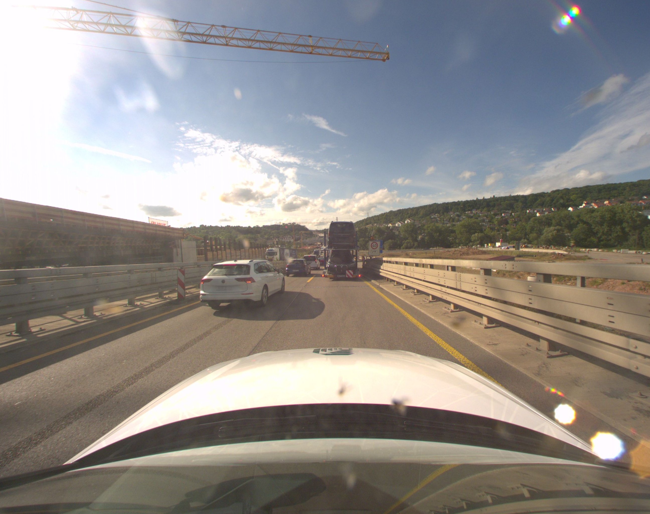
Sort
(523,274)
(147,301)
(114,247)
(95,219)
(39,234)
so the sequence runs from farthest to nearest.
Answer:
(523,274), (114,247), (95,219), (39,234), (147,301)

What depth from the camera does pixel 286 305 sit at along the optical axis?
764 centimetres

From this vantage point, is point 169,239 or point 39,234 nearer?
point 39,234

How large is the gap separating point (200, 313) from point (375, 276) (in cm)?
1219

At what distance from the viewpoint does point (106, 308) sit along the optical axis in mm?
7309

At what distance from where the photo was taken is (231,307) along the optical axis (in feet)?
21.5

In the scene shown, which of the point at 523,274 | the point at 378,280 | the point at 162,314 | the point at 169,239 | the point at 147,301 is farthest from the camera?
the point at 523,274

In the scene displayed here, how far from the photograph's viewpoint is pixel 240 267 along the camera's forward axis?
22.7 ft

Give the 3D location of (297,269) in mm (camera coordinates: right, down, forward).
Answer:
(-2545, 1057, 19252)

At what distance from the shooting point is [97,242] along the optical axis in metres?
28.2

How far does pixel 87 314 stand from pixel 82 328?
3.68 ft

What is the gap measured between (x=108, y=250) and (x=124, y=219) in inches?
156

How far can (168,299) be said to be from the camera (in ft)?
28.1

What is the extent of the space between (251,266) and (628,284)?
48.4 meters

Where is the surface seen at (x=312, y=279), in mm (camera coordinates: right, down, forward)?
(-1155, 1614, 16890)

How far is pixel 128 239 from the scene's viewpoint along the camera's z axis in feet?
103

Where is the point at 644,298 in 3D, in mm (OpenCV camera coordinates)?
(2950, 394, 2281)

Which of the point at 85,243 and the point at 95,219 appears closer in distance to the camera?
the point at 95,219

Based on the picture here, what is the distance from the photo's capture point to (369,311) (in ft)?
21.6

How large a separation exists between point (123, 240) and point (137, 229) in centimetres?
439

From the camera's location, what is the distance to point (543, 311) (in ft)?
11.7

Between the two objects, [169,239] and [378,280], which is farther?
[169,239]

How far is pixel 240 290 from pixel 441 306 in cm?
550
